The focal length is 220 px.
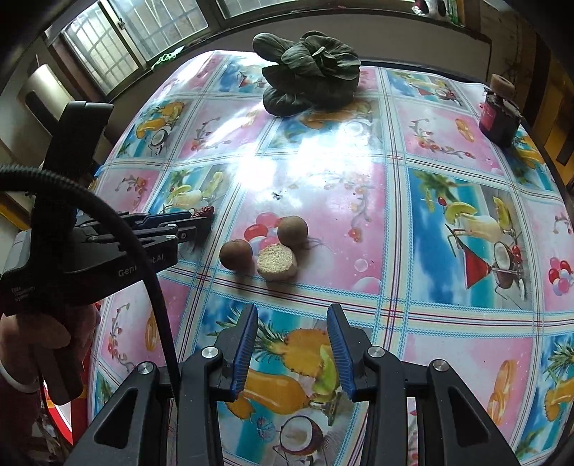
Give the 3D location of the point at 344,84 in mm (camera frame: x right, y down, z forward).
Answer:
(76, -232, 229)

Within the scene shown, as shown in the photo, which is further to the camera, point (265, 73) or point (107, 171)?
point (107, 171)

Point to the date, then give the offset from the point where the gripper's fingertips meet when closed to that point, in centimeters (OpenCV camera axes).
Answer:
(203, 212), offset (-8.6, -7.9, 7.7)

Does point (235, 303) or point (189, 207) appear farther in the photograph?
point (189, 207)

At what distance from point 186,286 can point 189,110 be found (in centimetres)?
29.9

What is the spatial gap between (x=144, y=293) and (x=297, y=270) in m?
0.162

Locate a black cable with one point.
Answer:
[144,258]

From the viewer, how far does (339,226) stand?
6.60 inches

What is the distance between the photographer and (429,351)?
0.115m

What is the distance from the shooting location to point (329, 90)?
8.82 inches

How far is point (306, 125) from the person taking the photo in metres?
0.236

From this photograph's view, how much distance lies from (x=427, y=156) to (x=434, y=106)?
130 mm

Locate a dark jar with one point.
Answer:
[499,118]

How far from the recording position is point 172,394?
62 mm

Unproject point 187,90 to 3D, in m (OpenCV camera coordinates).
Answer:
(-0.183, -0.297, 0.287)

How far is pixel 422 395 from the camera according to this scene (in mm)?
61

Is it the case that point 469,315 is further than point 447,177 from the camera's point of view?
No

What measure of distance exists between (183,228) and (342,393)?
171 mm

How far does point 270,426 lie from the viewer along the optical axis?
0.394 ft

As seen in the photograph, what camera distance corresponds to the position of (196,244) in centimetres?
19.6
